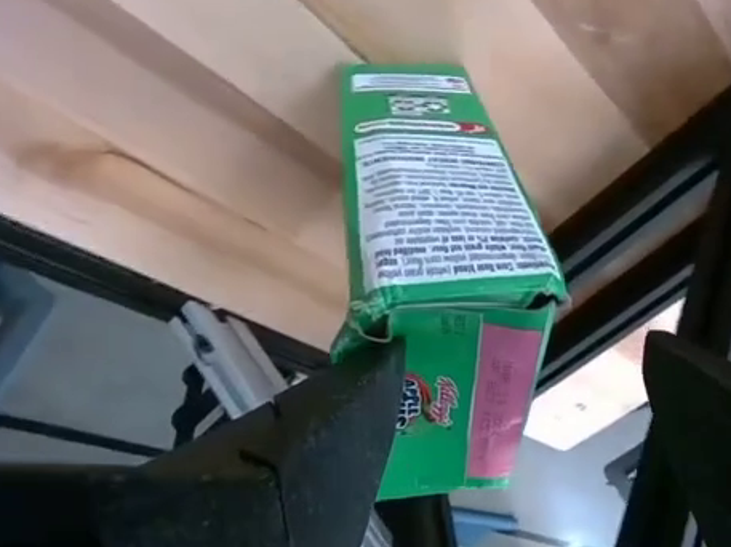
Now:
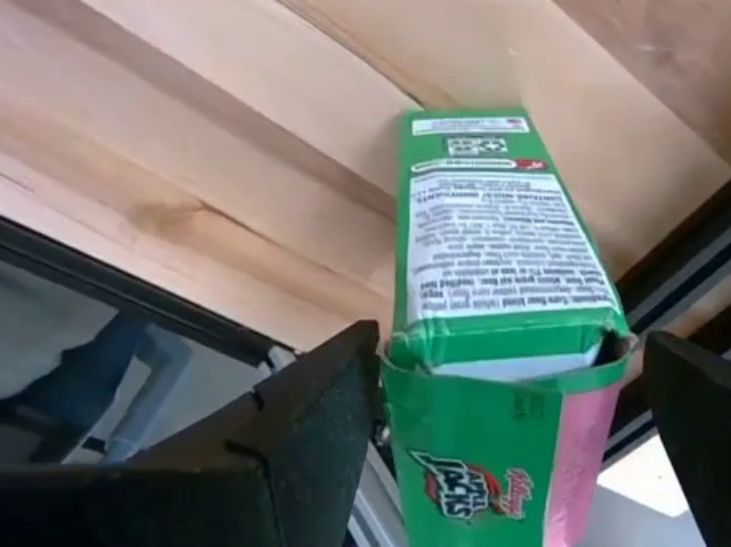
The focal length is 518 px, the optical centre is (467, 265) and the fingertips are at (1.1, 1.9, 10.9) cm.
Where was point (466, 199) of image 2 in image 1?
[412, 163]
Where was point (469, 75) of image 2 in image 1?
[411, 31]
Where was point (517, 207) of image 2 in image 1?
[462, 172]
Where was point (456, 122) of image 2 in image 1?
[397, 78]
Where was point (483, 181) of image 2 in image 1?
[428, 145]
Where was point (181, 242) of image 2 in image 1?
[79, 187]
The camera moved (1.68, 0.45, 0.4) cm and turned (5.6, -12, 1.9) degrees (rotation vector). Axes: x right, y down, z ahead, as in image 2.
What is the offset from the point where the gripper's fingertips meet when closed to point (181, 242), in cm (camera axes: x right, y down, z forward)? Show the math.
Same point in image 1: (79, 187)
Lens distortion: small
Corrected for the turn = (79, 187) rotated by (-5.6, 12, -1.9) degrees = (228, 254)
Shift in x = 228 - 181 = 47 px
Pixels from centre = 228 - 467 = -239 px
Depth = (focal length × move right - pixels from centre × move ahead) / shift = (518 × 1.68 - (-239) × 0.4) / 47 = (870.24 - (-95.6)) / 47 = 965.84 / 47 = 20.5 cm
Right of the camera = (x - centre x) × depth / focal length = (181 - 467) × 20.5 / 518 = -11.3 cm
Down from the camera = (y - centre y) × depth / focal length = (242 - 265) × 20.5 / 518 = -0.9 cm
Offset = (right, down, depth) - fingertips = (-11.3, -0.9, 20.5) - (1.1, 1.9, 10.9) = (-12.4, -2.8, 9.6) cm
Between the fingers? no
